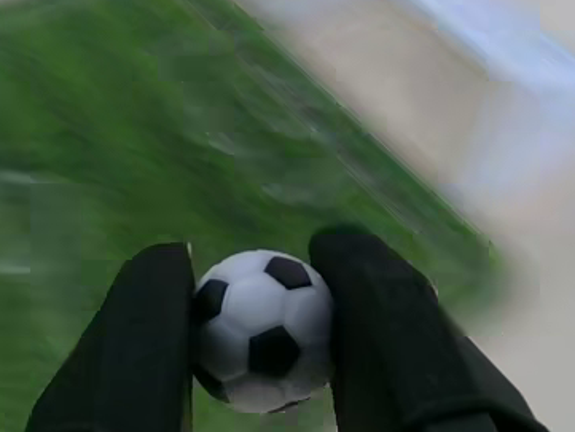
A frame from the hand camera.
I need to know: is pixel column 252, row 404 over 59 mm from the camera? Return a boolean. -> true
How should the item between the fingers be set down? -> Lower it gently before opening the fingers.
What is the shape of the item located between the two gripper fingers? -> The item is spherical.
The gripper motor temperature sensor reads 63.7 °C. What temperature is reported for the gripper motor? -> The reported gripper motor temperature is 63.7 °C.
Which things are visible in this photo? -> The photo shows a black-and-white soccer ball, two dark gripper fingers, and a green surface beside a pale area.
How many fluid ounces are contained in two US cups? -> Two US cups contain 16 US fluid ounces.
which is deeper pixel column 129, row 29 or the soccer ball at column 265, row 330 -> pixel column 129, row 29
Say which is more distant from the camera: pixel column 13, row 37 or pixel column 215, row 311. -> pixel column 13, row 37
